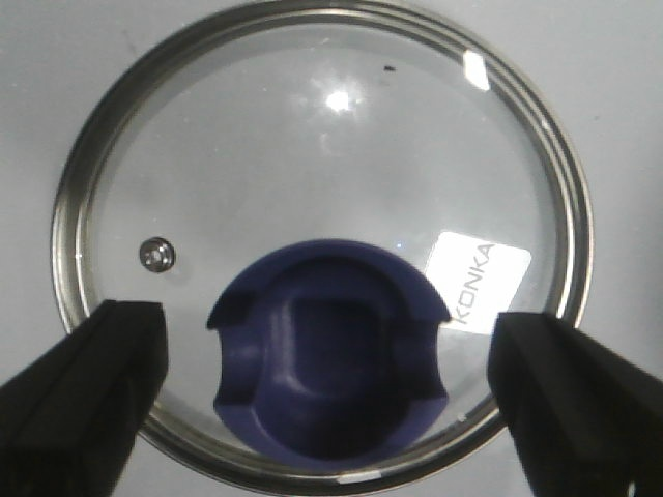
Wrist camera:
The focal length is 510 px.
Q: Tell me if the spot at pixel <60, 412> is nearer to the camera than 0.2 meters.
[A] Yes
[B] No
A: [A] Yes
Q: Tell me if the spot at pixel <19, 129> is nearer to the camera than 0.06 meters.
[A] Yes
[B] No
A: [B] No
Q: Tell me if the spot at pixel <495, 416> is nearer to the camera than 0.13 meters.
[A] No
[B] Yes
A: [A] No
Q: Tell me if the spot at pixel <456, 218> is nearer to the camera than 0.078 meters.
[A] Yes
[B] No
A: [B] No
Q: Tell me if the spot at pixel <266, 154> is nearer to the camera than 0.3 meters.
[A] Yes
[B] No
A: [A] Yes
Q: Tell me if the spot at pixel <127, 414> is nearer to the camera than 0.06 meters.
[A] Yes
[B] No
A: [B] No
